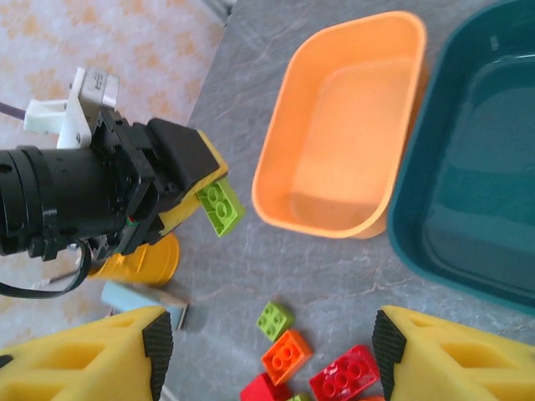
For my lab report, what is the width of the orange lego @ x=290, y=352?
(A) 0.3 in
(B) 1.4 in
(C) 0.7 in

B

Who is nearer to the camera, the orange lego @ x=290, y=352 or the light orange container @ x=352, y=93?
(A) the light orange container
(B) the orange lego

B

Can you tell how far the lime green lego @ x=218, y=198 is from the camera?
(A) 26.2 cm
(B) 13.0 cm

A

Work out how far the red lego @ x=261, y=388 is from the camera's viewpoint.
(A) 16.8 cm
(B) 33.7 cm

B

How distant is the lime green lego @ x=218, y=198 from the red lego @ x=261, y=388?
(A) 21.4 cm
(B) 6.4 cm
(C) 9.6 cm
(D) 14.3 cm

A

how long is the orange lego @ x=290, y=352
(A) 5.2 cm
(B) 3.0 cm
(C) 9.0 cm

A

